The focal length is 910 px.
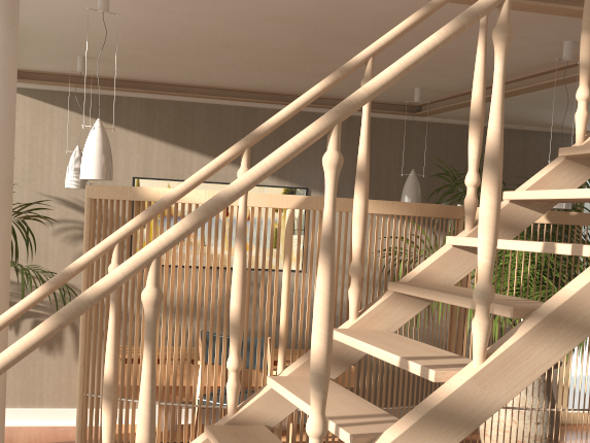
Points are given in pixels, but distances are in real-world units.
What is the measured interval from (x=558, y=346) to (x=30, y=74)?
190 inches

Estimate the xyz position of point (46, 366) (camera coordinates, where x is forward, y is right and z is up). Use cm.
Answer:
(639, -177, -103)

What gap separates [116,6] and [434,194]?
11.9 feet

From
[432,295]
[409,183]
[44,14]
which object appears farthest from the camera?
[409,183]

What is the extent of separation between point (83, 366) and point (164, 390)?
279 cm

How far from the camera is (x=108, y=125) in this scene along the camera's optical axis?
21.3 feet

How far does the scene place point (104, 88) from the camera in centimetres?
636

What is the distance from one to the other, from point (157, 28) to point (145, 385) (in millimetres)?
2917

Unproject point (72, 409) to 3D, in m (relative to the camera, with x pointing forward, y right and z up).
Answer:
(6.43, -1.60, -1.35)

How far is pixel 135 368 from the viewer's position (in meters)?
3.28

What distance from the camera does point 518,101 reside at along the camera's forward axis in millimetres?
6056

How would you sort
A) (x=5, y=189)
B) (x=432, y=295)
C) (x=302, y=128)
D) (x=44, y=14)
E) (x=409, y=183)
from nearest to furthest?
(x=432, y=295) → (x=5, y=189) → (x=44, y=14) → (x=409, y=183) → (x=302, y=128)

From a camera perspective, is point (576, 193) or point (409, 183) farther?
point (409, 183)

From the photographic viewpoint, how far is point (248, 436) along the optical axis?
2.92 m

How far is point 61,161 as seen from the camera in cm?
640

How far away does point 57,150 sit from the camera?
6.39 metres

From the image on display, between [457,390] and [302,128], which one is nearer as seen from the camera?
[457,390]

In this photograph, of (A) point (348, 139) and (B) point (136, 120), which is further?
(A) point (348, 139)

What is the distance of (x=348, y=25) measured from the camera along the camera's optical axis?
4371 millimetres

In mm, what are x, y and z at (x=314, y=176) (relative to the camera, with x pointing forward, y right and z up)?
(6924, 144, 334)

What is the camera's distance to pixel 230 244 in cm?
327

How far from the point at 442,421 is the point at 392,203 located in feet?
4.17

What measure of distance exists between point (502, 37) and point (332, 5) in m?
1.79
